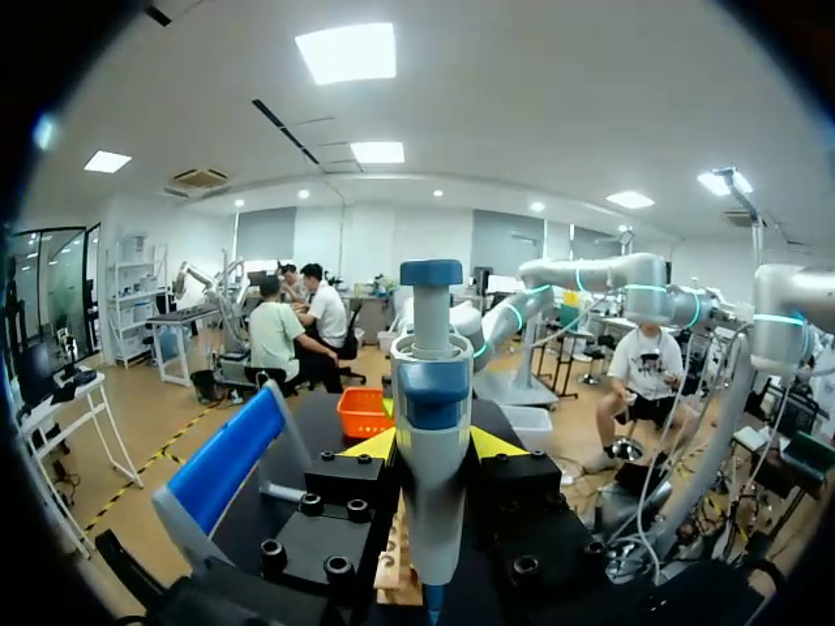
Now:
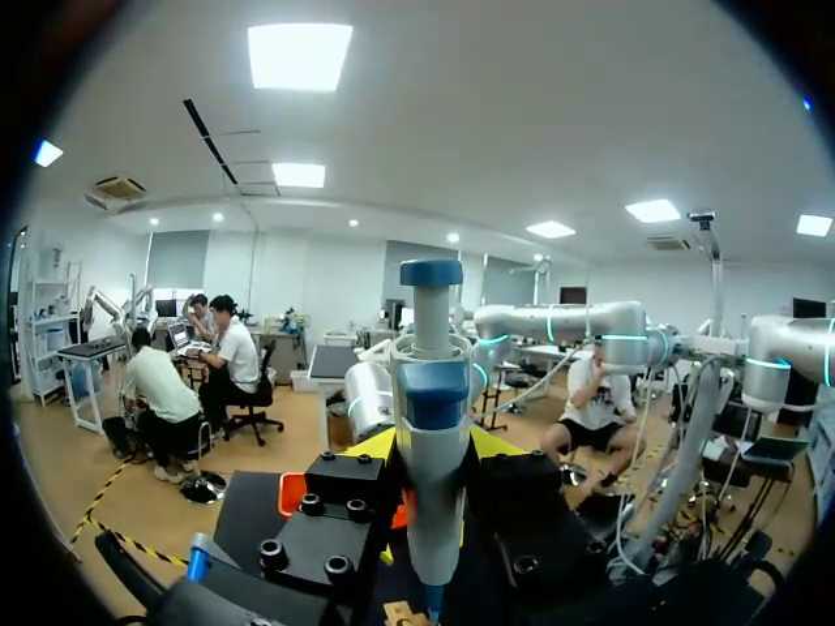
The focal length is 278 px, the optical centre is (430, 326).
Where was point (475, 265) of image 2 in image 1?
[561, 235]
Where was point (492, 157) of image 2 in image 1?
[559, 126]
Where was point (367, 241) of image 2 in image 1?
[453, 211]
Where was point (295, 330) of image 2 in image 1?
[384, 294]
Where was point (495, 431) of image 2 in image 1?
[565, 398]
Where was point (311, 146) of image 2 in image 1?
[384, 127]
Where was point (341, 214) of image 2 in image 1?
[425, 186]
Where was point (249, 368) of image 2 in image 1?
[337, 325]
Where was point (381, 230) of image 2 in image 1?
[466, 200]
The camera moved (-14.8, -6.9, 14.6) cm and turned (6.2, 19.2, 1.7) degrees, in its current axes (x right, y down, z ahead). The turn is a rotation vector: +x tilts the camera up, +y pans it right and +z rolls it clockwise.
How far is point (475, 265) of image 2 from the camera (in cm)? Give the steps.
In image 1: (561, 235)
Lens distortion: too large to triangulate
Depth ≈ 623.1 cm
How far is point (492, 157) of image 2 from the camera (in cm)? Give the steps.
In image 1: (559, 126)
Lens distortion: too large to triangulate
Depth ≈ 216.5 cm
